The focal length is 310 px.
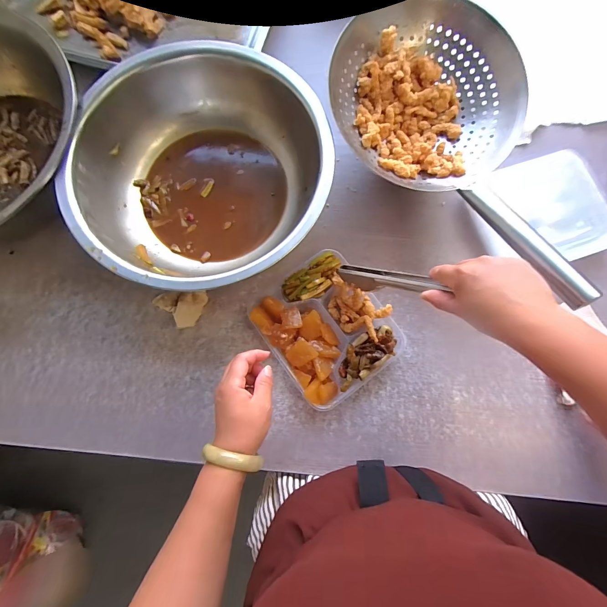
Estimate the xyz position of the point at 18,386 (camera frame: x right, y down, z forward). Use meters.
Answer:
(-0.463, 0.135, 0.499)

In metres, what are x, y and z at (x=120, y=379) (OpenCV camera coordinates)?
(-0.298, 0.124, 0.503)

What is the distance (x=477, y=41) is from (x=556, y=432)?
24.69 inches

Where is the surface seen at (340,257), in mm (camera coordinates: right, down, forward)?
(62, -77, 517)

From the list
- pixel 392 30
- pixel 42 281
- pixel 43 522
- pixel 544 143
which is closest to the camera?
pixel 392 30

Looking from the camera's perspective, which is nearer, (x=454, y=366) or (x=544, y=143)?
(x=454, y=366)

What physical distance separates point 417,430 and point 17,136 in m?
0.885

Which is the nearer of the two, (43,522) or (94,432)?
(94,432)

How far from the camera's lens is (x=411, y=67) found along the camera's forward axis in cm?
49.3

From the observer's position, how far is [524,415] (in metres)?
0.493

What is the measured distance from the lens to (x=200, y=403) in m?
0.493

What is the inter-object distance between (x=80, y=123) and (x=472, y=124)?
2.013 ft

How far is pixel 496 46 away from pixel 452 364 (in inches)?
19.58

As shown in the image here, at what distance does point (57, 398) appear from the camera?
50.3 centimetres

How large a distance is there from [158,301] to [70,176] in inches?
8.55

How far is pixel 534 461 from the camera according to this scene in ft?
1.575

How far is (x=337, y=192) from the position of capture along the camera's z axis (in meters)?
0.568

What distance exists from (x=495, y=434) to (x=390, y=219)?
0.395 metres

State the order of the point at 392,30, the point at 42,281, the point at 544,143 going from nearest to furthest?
1. the point at 392,30
2. the point at 42,281
3. the point at 544,143

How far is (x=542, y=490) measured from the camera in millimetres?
470

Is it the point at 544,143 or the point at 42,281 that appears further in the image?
the point at 544,143

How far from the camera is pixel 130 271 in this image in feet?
1.365

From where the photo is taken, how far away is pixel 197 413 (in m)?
0.491
